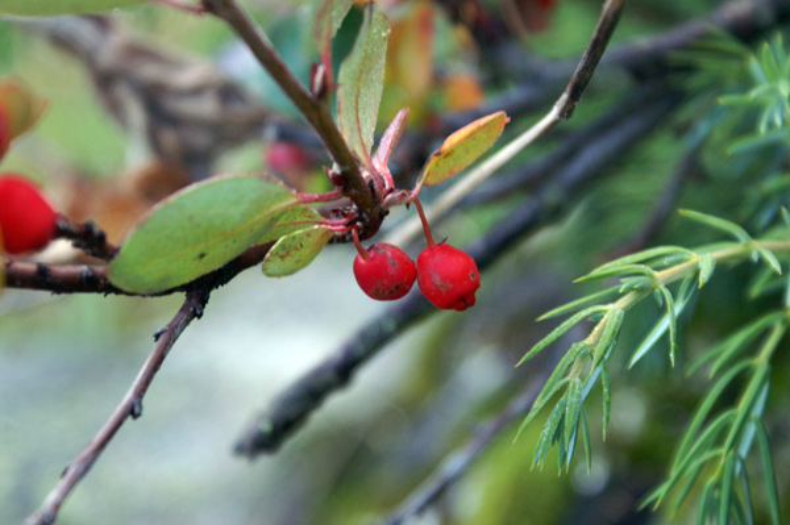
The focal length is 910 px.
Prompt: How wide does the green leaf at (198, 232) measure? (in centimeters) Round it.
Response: around 1cm

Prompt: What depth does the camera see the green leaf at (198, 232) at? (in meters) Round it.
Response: around 0.11m

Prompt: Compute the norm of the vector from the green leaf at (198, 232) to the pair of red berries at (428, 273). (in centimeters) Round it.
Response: around 3cm

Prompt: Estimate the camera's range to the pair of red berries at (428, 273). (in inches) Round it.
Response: around 5in

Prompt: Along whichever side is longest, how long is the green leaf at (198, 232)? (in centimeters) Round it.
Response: around 2cm

